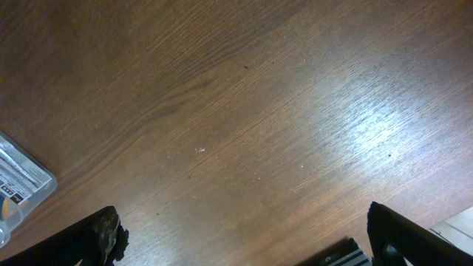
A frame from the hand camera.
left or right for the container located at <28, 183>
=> Left.
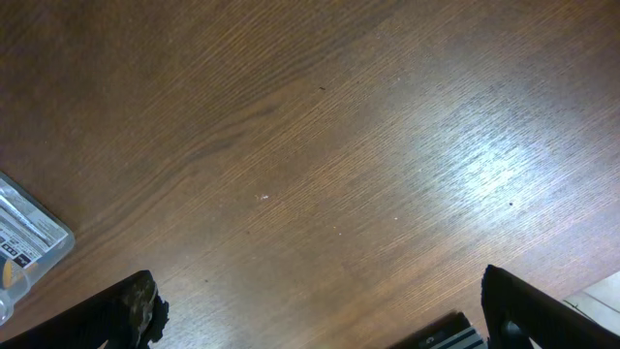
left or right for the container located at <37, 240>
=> Left.
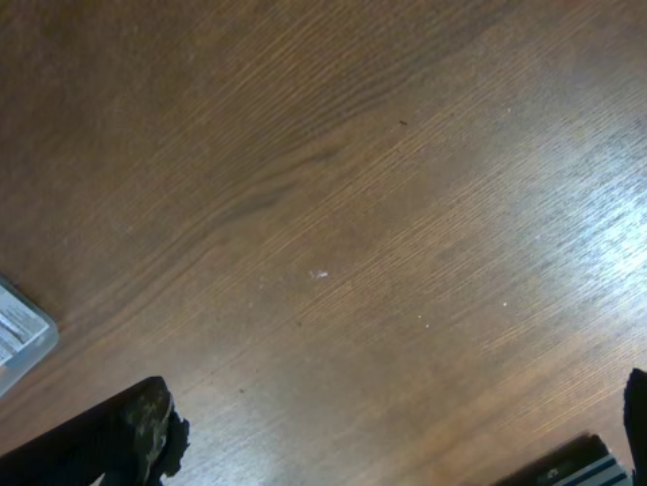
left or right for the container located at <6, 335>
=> Left.
